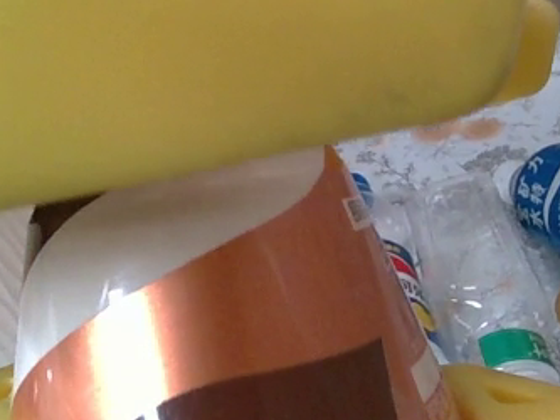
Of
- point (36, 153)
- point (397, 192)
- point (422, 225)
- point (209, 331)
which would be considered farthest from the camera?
point (397, 192)

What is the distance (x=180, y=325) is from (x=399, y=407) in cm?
2.2

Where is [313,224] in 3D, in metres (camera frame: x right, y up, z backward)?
(0.003, -0.001, -0.065)

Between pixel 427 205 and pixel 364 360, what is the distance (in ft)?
1.456

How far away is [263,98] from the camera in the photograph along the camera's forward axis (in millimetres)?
33

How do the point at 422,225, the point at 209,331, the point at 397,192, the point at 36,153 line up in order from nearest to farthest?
1. the point at 36,153
2. the point at 209,331
3. the point at 422,225
4. the point at 397,192

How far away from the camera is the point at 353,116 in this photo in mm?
36

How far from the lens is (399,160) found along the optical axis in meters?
0.552

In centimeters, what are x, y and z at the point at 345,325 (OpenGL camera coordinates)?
(0.6, -1.1, -6.3)

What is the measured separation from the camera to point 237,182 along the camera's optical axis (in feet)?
0.214

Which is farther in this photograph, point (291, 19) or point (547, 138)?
point (547, 138)

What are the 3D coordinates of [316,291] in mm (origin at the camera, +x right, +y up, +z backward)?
(3, -7, -62)

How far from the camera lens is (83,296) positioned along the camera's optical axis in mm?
61

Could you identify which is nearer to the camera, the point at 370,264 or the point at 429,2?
the point at 429,2

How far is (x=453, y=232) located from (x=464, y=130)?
0.124 m

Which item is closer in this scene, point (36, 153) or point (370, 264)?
point (36, 153)

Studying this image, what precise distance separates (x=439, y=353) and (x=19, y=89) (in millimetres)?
342

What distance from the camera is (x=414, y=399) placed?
0.213 ft

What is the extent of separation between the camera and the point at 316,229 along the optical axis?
6.5 cm

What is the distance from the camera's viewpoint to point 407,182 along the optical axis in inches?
20.76

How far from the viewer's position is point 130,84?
0.030 m

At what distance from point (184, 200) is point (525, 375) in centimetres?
29.1
